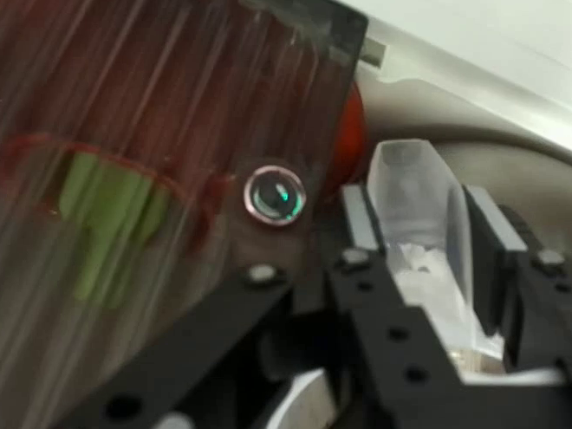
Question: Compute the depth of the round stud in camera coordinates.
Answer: 6.1 inches

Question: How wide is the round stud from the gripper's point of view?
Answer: 0.6 inches

